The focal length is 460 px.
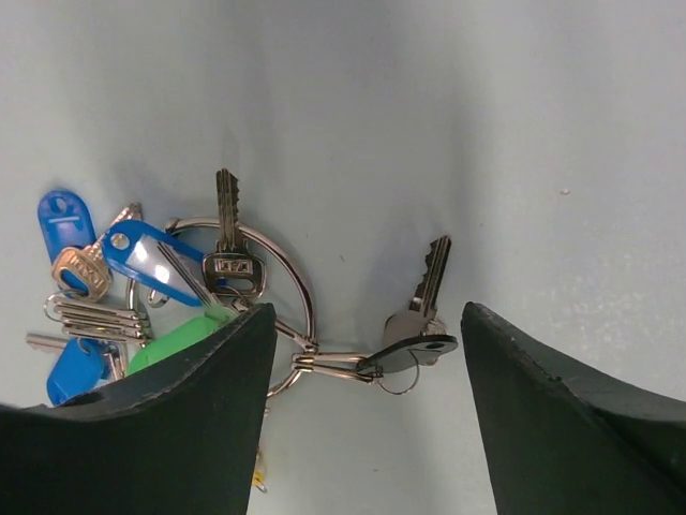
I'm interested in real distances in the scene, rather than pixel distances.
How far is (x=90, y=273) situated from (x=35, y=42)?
9.3 cm

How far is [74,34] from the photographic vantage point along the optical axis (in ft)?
0.594

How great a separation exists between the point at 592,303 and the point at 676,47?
87 millimetres

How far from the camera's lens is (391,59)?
0.514 ft

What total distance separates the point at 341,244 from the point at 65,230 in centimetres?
12.0

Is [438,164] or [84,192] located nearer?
[438,164]

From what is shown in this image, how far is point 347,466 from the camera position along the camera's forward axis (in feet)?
0.677

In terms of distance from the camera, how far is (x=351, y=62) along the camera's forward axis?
16.0 centimetres

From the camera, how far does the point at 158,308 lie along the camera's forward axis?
20.5cm

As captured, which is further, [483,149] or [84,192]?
[84,192]

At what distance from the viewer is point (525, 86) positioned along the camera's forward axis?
14.9 centimetres

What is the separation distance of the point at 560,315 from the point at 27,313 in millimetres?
236

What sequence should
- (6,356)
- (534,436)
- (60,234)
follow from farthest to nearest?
1. (6,356)
2. (60,234)
3. (534,436)

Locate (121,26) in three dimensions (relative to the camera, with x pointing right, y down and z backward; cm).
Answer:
(-8.2, -8.6, -17.6)

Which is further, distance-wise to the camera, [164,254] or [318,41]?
[164,254]

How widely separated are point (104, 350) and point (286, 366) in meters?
0.087

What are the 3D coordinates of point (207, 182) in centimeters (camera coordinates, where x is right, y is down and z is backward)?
(-5.3, -2.9, -18.5)

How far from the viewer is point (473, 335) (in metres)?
0.133

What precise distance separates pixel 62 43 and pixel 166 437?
0.176 meters

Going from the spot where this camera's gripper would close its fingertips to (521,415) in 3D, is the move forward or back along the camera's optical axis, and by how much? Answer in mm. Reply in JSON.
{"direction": "back", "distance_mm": 58}

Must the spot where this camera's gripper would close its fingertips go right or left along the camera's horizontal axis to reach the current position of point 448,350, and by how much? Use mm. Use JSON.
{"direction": "right", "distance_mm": 33}

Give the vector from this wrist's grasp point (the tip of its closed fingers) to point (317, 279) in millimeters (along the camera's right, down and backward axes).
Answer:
(-18, -9, -36)

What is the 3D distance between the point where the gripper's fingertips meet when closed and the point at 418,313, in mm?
34

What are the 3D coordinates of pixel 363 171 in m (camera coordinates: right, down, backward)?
(0.008, -0.032, -0.169)

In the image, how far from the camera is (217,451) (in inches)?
3.71

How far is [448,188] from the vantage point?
0.538ft

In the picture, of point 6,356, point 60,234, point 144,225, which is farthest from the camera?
point 6,356
